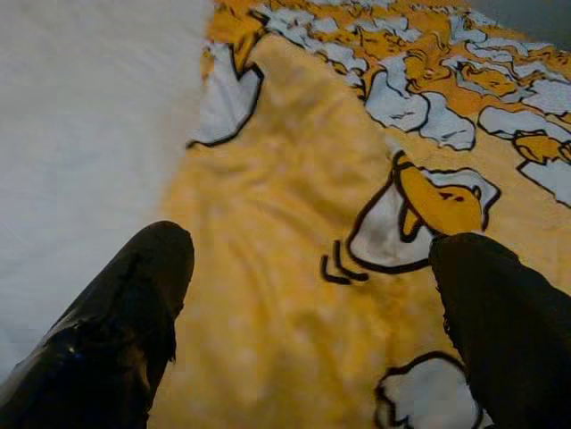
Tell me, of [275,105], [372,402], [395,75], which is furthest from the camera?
[395,75]

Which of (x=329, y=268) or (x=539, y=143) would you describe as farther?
(x=539, y=143)

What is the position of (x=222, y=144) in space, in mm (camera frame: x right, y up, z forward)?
(-59, 65, 349)

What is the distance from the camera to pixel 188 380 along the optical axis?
0.823 feet

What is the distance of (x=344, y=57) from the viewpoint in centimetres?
63.2

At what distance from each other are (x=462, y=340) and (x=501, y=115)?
57.6 centimetres

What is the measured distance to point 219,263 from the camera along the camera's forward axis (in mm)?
280

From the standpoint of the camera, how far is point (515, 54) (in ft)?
2.759

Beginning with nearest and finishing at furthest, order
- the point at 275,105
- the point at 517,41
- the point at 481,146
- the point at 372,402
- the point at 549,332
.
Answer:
the point at 549,332 < the point at 372,402 < the point at 275,105 < the point at 481,146 < the point at 517,41

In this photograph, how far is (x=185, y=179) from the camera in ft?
1.056

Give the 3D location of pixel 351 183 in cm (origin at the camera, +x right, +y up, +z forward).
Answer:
(5.5, 2.3, 29.9)

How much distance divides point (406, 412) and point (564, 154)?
0.431 m

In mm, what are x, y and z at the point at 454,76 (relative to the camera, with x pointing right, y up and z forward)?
(308, 245, 650)

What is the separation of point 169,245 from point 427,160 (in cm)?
38.9

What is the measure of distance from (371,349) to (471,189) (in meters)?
0.217

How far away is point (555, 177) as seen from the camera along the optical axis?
17.49 inches

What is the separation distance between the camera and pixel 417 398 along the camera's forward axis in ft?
0.877

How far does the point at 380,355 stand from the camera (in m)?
0.265

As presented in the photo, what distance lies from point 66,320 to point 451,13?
1300 millimetres

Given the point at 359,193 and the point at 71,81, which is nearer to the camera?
the point at 359,193

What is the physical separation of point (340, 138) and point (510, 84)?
21.85 inches

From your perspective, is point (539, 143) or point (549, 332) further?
point (539, 143)

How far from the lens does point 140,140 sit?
1.300 feet
